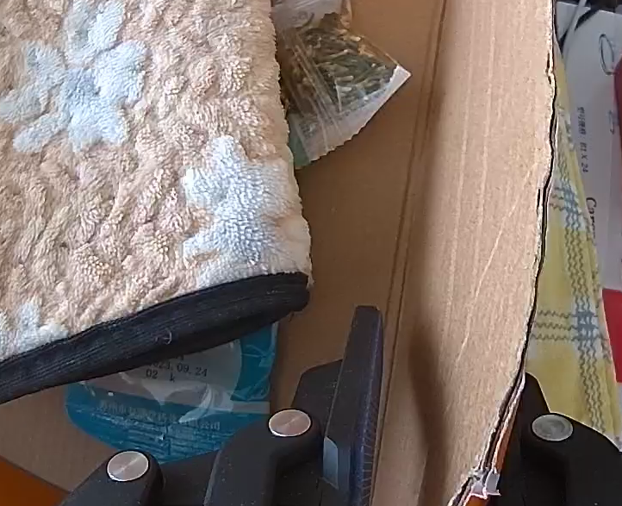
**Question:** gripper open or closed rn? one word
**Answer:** Open

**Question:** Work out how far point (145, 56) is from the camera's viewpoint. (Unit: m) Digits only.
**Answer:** 0.137

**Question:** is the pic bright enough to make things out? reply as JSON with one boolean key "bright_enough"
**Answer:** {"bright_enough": true}

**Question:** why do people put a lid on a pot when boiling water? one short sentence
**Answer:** It keeps the heat in so the water boils faster.

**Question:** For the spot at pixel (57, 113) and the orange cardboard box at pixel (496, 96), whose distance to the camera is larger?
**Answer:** spot at pixel (57, 113)

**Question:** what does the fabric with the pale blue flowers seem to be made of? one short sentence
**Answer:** It looks like a fluffy, towel-like textile.

